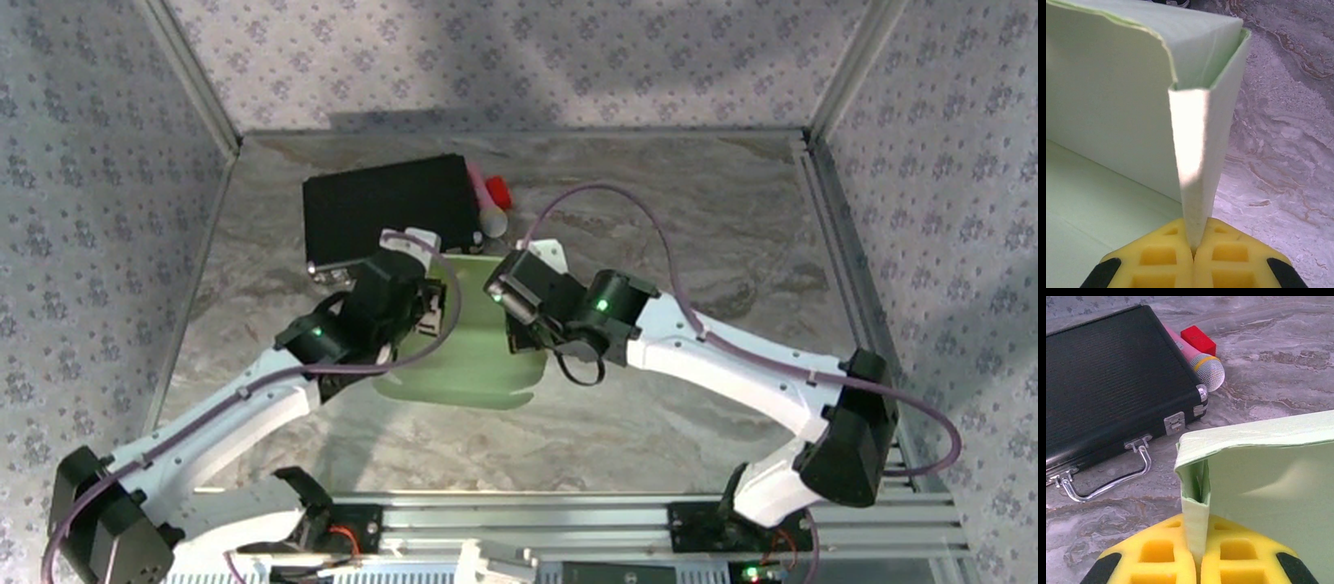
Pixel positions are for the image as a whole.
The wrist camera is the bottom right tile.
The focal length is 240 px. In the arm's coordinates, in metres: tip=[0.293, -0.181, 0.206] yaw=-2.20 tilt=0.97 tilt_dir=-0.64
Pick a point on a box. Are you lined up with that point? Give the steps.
Box: pixel (1293, 495)
Going straight down, the gripper lands at: (1197, 529)
Error right in the picture ≈ 0.052 m
Error up in the picture ≈ 0.022 m
Picture right, in the arm's axes = (cos(yaw), sin(yaw)) = (cos(-2.20), sin(-2.20)) = (-0.589, -0.808)
Picture up, in the arm's axes = (-sin(yaw), cos(yaw)) = (0.808, -0.589)
Move = error right × picture right + error up × picture up = 0.052 × (-0.589, -0.808) + 0.022 × (0.808, -0.589) = (-0.013, -0.055) m
Target = tip + move = (0.293, -0.181) + (-0.013, -0.055) = (0.280, -0.236) m
Length of the move = √((-0.013)² + (-0.055)²) = 0.057 m
Lined up (within 0.02 m)? 0.057 ≥ 0.02, so no
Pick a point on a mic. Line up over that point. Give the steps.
Mic: pixel (1203, 362)
Going straight down, the gripper lands at: (1197, 529)
Error right in the picture ≈ 0.011 m
Error up in the picture ≈ 0.239 m
Picture right, in the arm's axes = (cos(yaw), sin(yaw)) = (cos(-2.20), sin(-2.20)) = (-0.589, -0.808)
Picture up, in the arm's axes = (-sin(yaw), cos(yaw)) = (0.808, -0.589)
Move = error right × picture right + error up × picture up = 0.011 × (-0.589, -0.808) + 0.239 × (0.808, -0.589) = (0.187, -0.150) m
Target = tip + move = (0.293, -0.181) + (0.187, -0.150) = (0.480, -0.331) m
Length of the move = √(0.187² + (-0.150)²) = 0.240 m
Lined up already (within 0.02 m)? 0.240 ≥ 0.02, so no
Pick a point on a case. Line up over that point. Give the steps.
Case: pixel (1078, 386)
Going straight down, the gripper lands at: (1197, 529)
Error right in the picture ≈ -0.145 m
Error up in the picture ≈ 0.186 m
Picture right, in the arm's axes = (cos(yaw), sin(yaw)) = (cos(-2.20), sin(-2.20)) = (-0.589, -0.808)
Picture up, in the arm's axes = (-sin(yaw), cos(yaw)) = (0.808, -0.589)
Move = error right × picture right + error up × picture up = -0.145 × (-0.589, -0.808) + 0.186 × (0.808, -0.589) = (0.236, 0.008) m
Target = tip + move = (0.293, -0.181) + (0.236, 0.008) = (0.529, -0.173) m
Length of the move = √(0.236² + 0.008²) = 0.236 m
Lined up already (within 0.02 m)? 0.236 ≥ 0.02, so no
